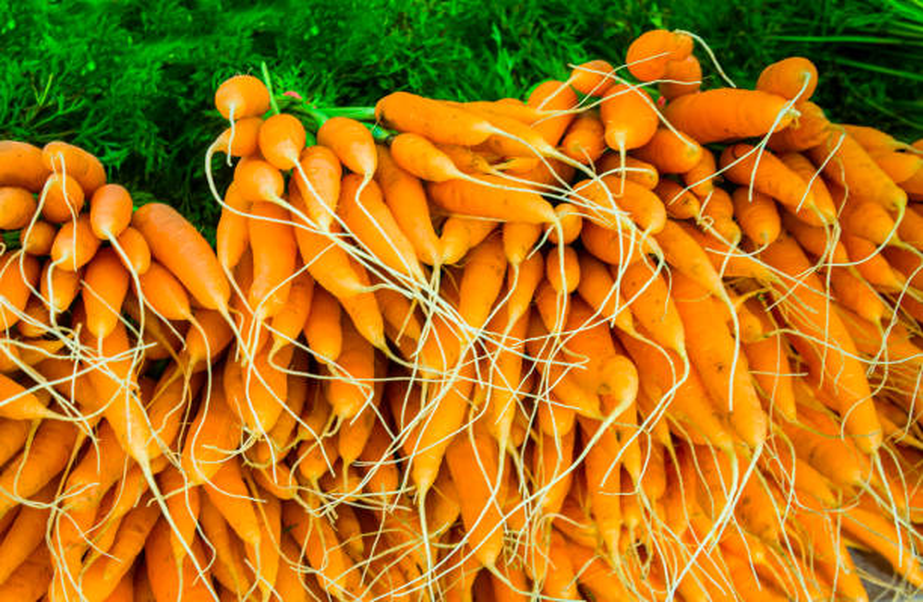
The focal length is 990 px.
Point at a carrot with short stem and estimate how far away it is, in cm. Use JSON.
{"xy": [824, 329], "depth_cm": 53.3}
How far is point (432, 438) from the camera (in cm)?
51.0
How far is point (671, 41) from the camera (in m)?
0.521
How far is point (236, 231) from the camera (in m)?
0.494
